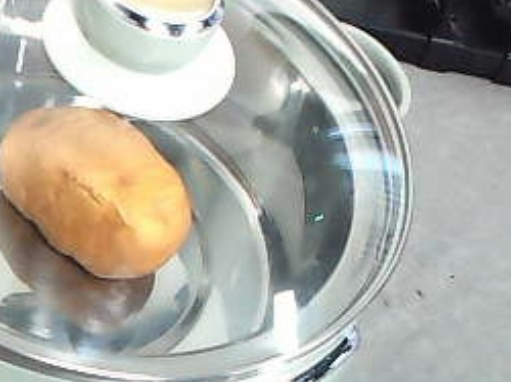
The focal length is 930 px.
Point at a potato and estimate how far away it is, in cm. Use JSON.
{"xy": [82, 172], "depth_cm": 38.2}
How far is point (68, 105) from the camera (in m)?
0.44
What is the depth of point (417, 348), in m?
0.51
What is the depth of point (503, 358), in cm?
52.3
